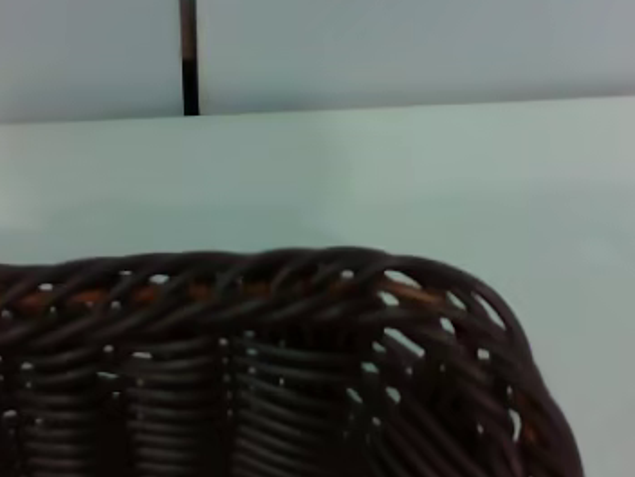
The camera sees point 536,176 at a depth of 18.2 inches.
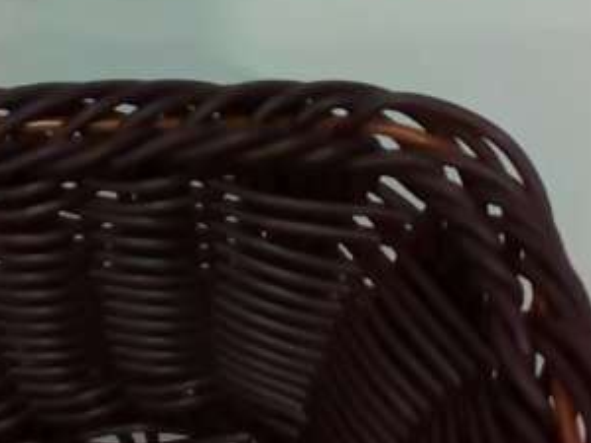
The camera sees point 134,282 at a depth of 13.3 inches.
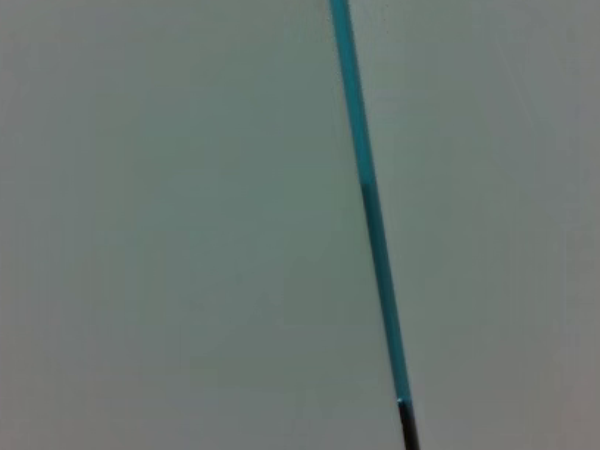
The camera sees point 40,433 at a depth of 14.4 inches.
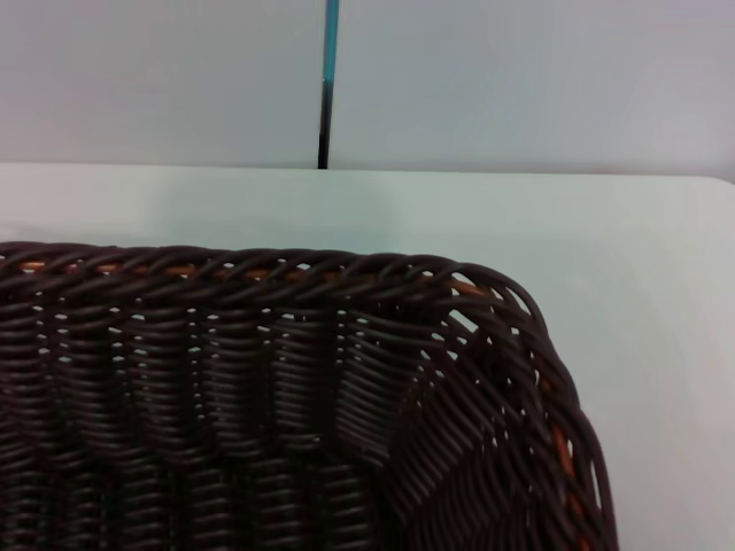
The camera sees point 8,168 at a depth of 18.1 inches.
